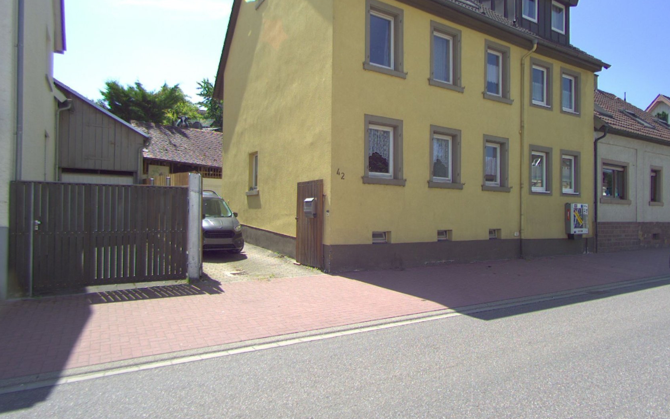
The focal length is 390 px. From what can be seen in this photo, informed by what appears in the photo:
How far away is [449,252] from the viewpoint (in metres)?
11.0

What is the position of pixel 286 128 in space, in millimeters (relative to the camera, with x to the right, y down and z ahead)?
(-1344, -2143, 10803)

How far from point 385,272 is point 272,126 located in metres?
5.53

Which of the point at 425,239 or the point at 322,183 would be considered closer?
the point at 322,183

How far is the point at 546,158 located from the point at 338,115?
840 cm

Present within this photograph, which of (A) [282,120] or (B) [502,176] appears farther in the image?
(B) [502,176]

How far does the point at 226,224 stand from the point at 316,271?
10.2 feet

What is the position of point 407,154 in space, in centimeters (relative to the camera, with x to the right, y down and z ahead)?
(186, -136, 1022)

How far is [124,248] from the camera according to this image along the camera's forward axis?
6836 mm

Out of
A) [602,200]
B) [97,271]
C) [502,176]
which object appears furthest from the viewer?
[602,200]

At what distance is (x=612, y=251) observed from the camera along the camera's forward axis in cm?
1425

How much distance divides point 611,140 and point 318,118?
43.0ft

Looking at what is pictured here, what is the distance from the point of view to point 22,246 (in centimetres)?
611

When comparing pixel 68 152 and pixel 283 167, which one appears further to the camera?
pixel 68 152

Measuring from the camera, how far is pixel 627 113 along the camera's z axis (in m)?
19.3

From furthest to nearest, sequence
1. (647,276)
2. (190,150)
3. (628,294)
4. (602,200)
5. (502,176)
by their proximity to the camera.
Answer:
1. (190,150)
2. (602,200)
3. (502,176)
4. (647,276)
5. (628,294)

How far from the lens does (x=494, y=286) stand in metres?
8.14

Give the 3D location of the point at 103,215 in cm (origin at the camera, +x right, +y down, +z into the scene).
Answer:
(-400, 10, 668)

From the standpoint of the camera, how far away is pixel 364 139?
950cm

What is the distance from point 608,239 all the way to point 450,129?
9350 mm

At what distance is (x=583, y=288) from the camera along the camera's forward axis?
8.29m

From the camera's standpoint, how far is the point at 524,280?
8796mm

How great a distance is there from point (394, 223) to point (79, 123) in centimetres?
1150
